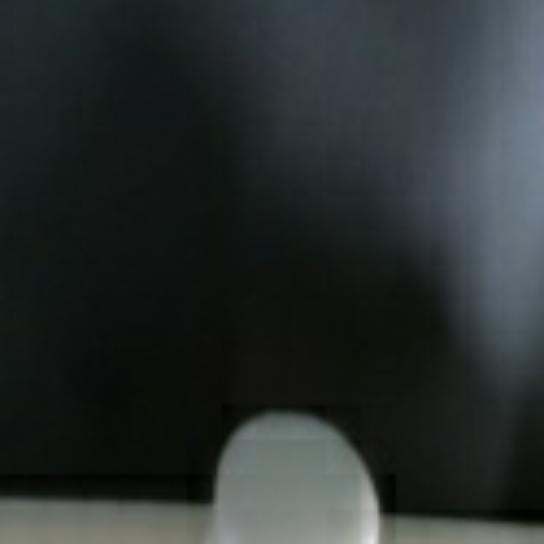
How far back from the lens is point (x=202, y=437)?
11.6 cm.

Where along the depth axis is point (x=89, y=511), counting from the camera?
11.4 cm.

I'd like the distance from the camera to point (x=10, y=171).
10.0 cm.

